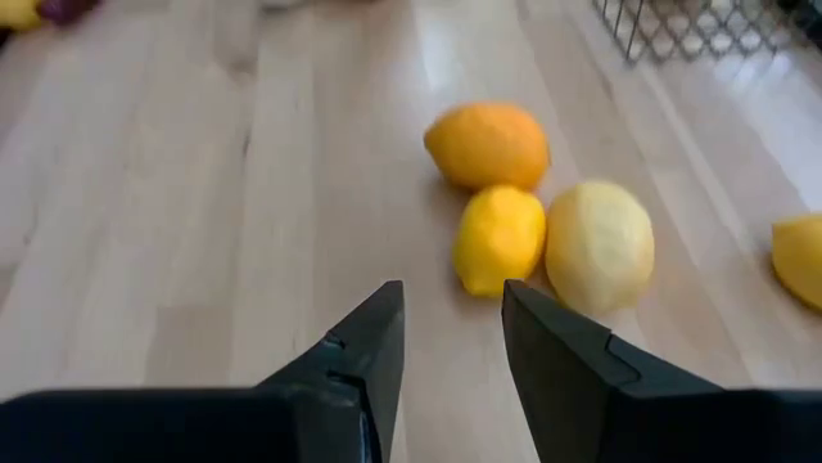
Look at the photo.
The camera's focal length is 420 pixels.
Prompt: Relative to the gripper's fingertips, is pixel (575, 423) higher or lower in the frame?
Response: lower

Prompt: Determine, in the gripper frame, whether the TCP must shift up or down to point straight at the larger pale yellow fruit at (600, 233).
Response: down

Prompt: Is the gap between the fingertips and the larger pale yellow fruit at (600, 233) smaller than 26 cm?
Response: yes

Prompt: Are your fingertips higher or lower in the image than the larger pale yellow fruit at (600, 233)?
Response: lower

